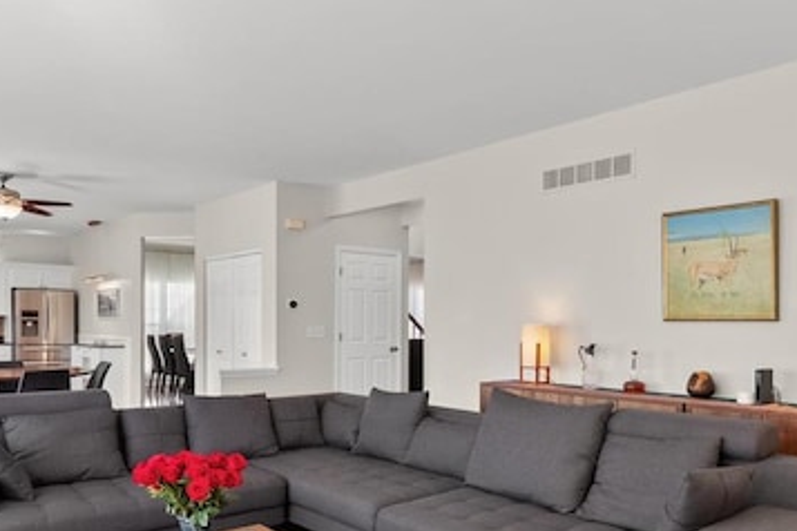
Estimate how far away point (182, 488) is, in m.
2.281
